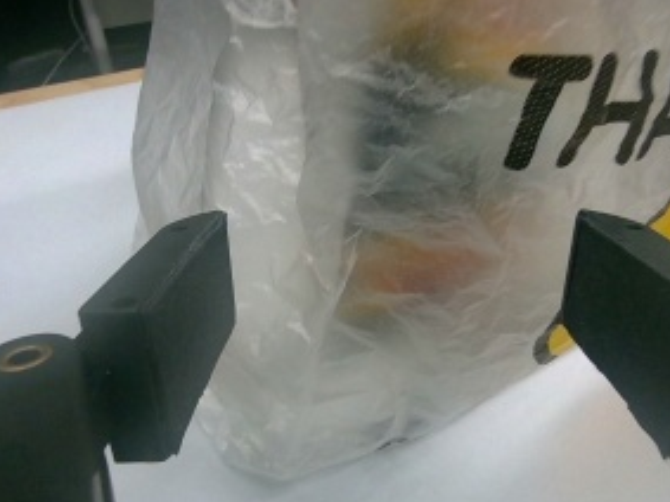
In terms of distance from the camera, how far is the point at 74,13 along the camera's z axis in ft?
5.403

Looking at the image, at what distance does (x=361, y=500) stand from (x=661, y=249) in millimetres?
165

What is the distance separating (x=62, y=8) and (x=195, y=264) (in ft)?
6.468

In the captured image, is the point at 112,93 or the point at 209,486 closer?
the point at 209,486

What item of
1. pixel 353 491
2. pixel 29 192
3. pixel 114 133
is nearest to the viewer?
pixel 353 491

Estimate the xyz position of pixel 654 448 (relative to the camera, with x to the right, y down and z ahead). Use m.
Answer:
(0.148, 0.092, 0.226)

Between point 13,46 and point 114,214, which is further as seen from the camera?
point 13,46

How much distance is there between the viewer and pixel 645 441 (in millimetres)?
228

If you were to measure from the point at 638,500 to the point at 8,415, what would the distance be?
23.9cm

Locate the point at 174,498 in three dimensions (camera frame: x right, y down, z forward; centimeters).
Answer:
(-6.3, 9.8, 20.5)

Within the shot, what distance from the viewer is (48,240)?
1.024 ft

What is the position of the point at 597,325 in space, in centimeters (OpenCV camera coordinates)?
(4.9, 1.4, 9.2)

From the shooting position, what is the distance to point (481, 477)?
0.213m

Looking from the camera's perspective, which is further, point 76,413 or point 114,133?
point 114,133

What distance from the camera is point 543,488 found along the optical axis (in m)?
0.211

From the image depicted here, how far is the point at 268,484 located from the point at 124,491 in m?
0.057

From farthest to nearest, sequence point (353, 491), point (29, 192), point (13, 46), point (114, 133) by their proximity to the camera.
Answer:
point (13, 46), point (114, 133), point (29, 192), point (353, 491)

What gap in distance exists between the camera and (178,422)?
3.24 inches

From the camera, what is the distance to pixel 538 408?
0.238m

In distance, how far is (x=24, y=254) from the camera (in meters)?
0.303

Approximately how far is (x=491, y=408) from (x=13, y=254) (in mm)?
274

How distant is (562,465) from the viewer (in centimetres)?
21.8
